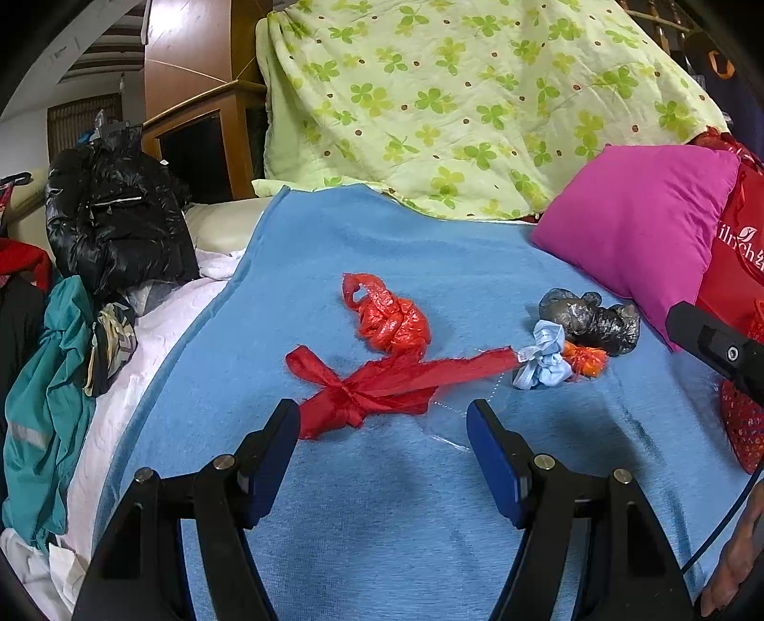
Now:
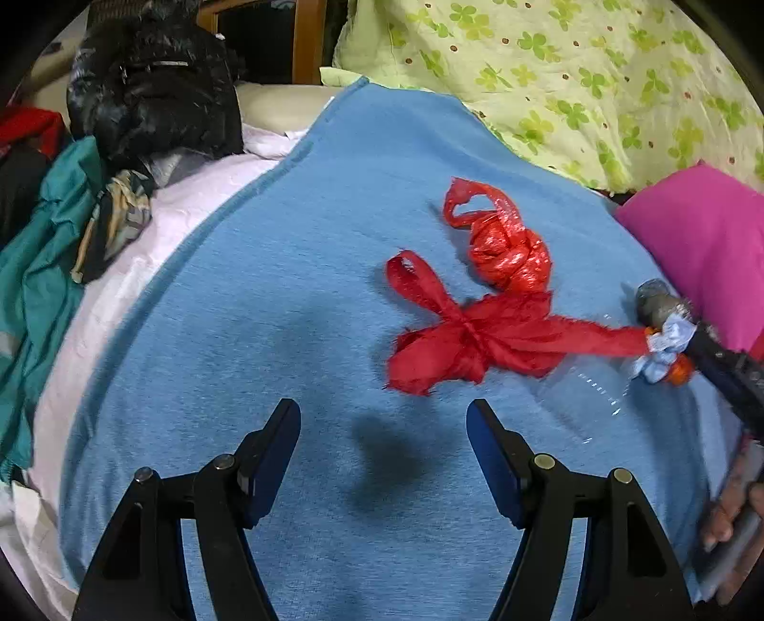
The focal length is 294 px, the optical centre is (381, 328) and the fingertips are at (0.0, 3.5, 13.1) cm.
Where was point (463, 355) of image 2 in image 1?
[339, 410]
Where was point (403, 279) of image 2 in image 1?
[301, 366]
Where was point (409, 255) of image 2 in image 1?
[301, 349]
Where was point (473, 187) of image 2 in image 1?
[354, 279]
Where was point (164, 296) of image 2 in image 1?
[156, 402]
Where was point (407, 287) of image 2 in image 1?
[304, 372]
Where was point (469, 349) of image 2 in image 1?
[345, 405]
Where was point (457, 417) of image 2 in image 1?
[347, 453]
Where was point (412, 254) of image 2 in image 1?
[304, 347]
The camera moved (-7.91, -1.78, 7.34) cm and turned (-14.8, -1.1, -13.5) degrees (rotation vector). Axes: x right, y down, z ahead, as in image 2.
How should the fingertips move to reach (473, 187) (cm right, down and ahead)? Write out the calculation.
In image 1: (354, 279)
Lens distortion: too large to triangulate
Depth: about 21.5 cm
Right of the camera: about 7.7 cm
Down from the camera: about -11.6 cm
Offset = (right, down, depth) - fingertips = (7.7, -11.6, 21.5) - (0.0, 3.5, 13.1) = (7.7, -15.1, 8.4) cm
Between the fingers? no
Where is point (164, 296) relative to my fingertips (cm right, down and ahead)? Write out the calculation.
In image 1: (156, 402)
Lens distortion: too large to triangulate
Depth: about 18.5 cm
Right of the camera: about -17.2 cm
Down from the camera: about -2.5 cm
Offset = (right, down, depth) - fingertips = (-17.2, -2.5, 18.5) - (0.0, 3.5, 13.1) = (-17.2, -6.0, 5.4) cm
Between the fingers? no
